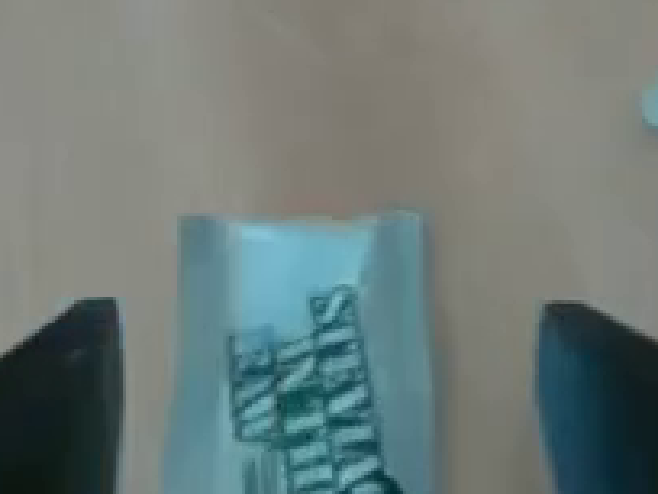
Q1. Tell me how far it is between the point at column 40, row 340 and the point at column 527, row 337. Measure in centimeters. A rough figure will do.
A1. The estimated distance from the point at column 527, row 337 to the point at column 40, row 340 is 7 centimeters.

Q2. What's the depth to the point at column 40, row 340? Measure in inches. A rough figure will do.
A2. Relative to the camera, the point at column 40, row 340 sits at a depth of 4 inches.

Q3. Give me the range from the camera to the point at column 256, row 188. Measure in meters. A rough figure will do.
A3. The camera sees the point at column 256, row 188 at a depth of 0.15 meters.

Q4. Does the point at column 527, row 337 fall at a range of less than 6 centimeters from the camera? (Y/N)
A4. N

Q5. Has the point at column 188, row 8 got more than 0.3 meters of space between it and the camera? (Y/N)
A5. N

